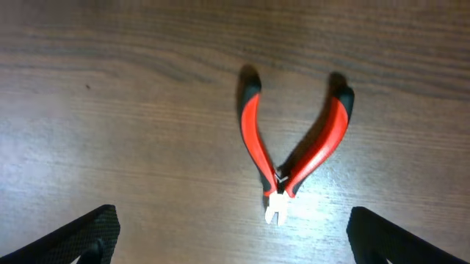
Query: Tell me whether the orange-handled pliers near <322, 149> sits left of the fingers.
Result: no
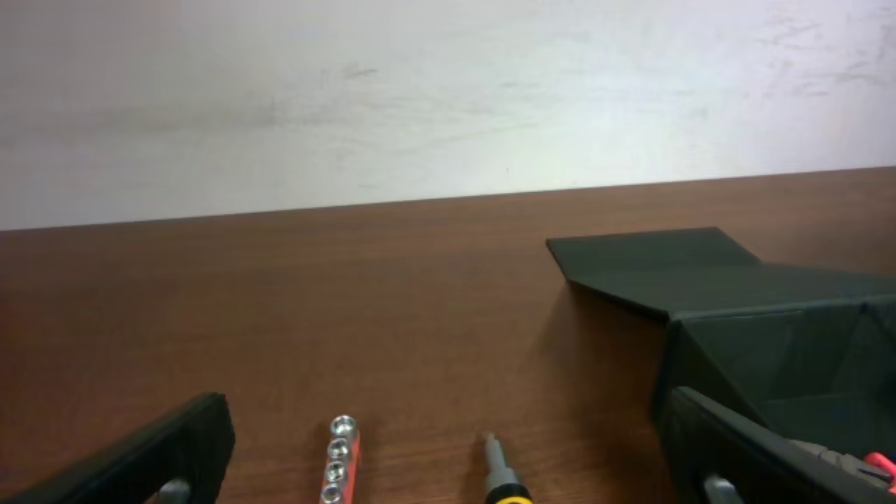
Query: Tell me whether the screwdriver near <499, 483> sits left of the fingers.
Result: no
